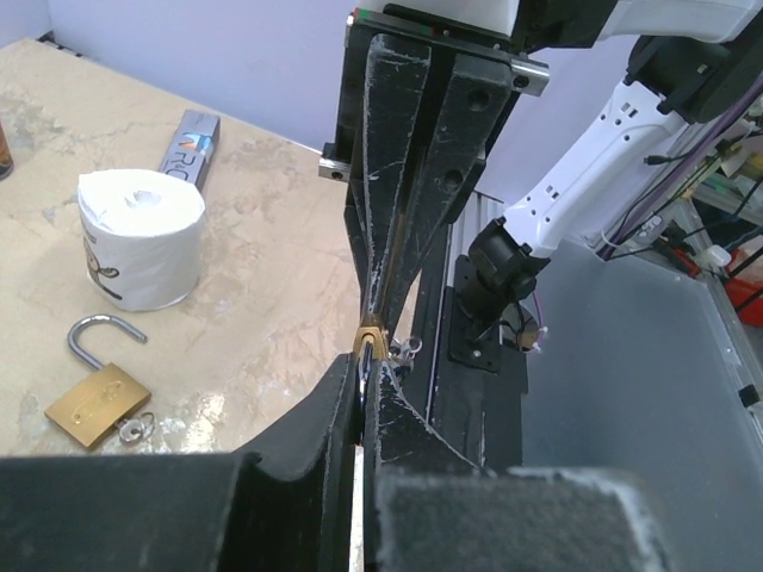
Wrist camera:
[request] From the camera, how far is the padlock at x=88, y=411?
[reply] Roughly 40.0 centimeters from the viewpoint.
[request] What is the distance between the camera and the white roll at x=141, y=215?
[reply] Roughly 43.1 centimeters from the viewpoint.
